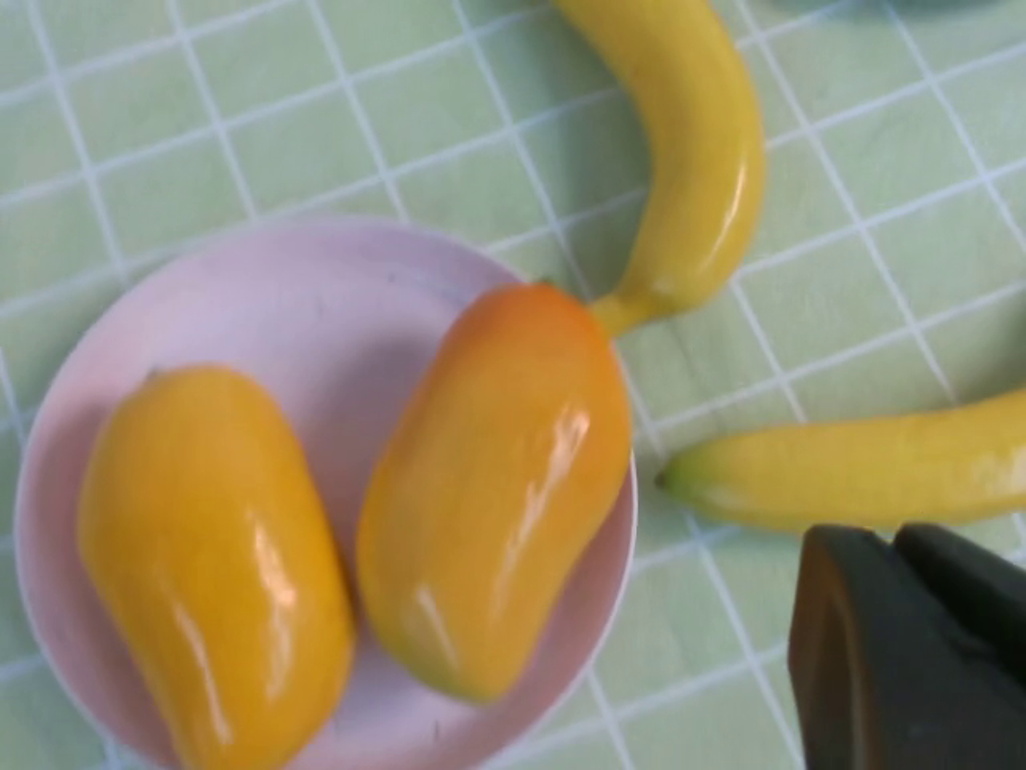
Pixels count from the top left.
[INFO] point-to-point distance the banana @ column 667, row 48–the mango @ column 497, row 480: 15.8 centimetres
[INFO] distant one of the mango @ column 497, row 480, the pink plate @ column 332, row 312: the pink plate
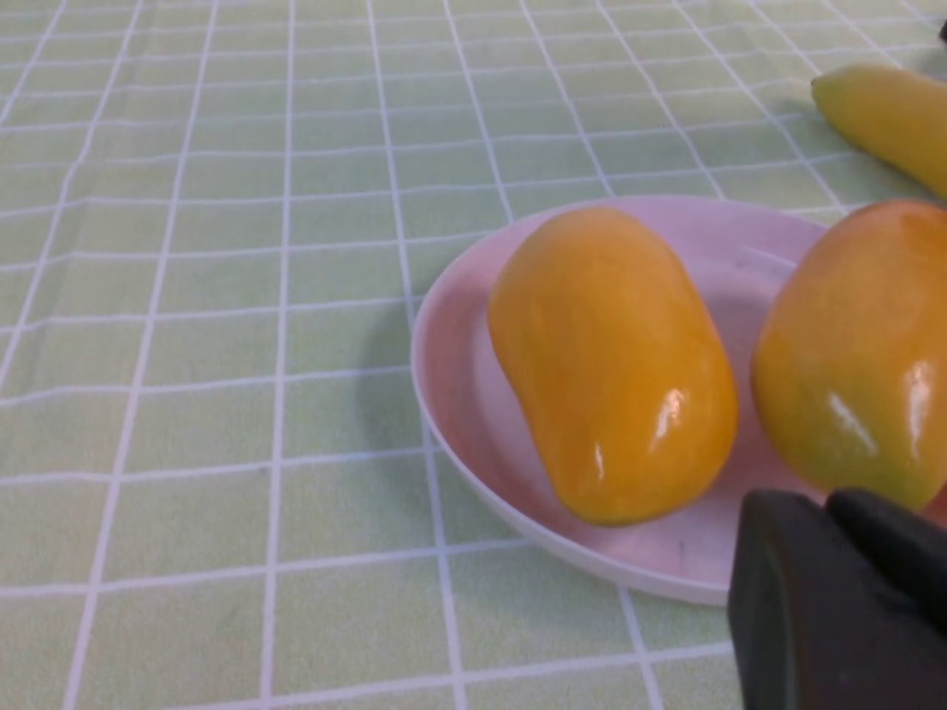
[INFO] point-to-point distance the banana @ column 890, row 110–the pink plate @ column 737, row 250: 12.1 centimetres
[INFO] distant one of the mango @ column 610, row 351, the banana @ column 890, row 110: the banana
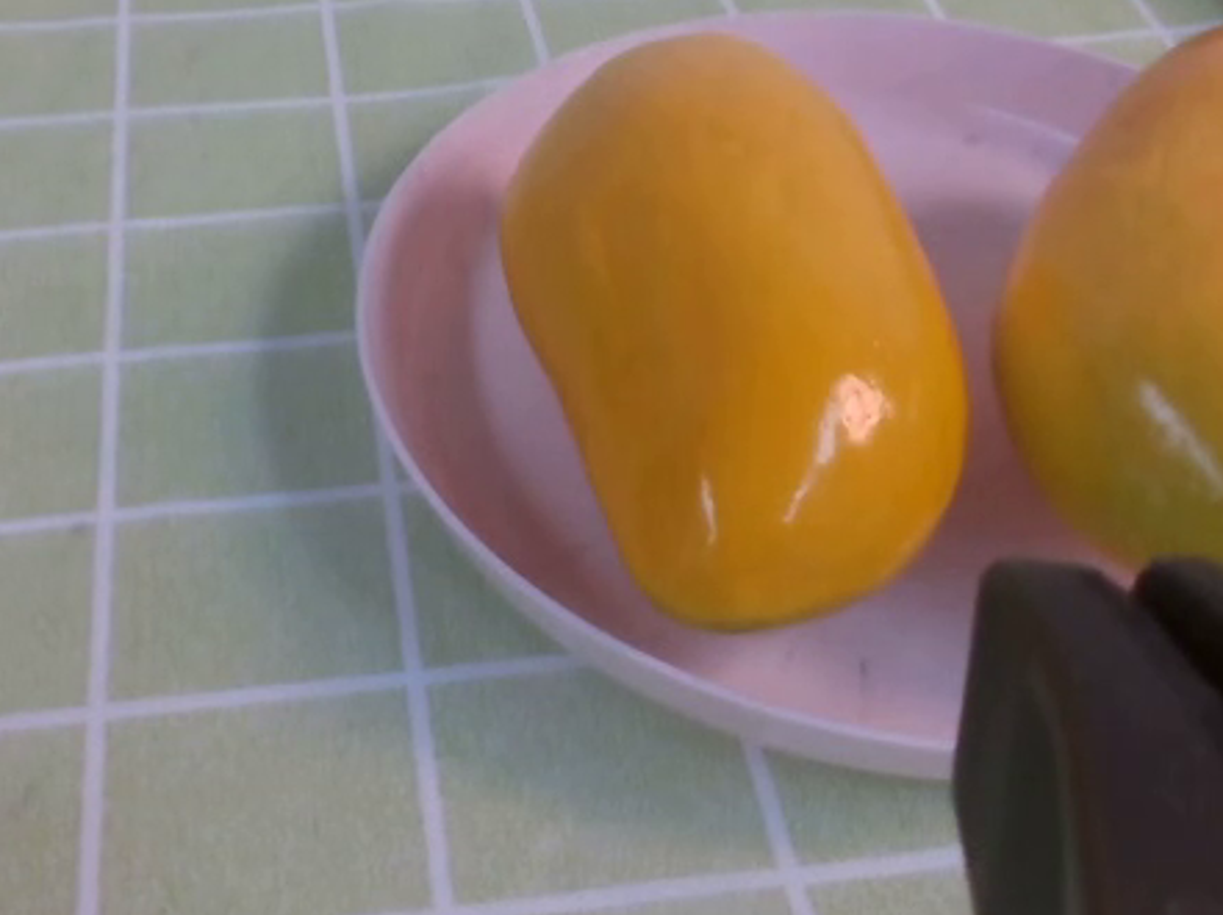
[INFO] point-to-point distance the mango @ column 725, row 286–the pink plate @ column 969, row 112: 14.4 centimetres
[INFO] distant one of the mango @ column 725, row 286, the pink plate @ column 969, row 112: the pink plate
